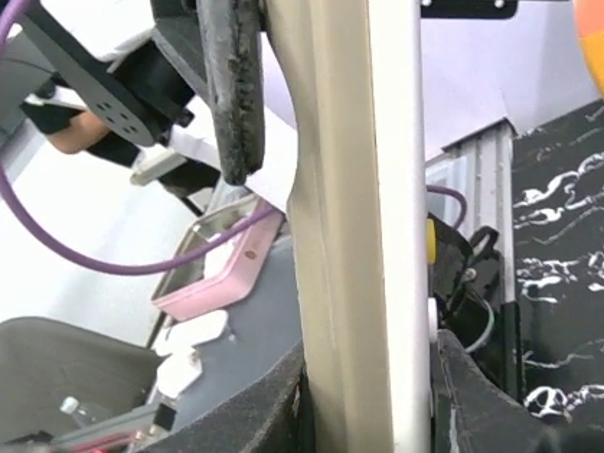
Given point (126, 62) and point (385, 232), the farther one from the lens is point (126, 62).
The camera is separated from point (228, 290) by 951 mm.
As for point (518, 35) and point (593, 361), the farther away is point (518, 35).
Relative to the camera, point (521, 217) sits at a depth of 653 mm.
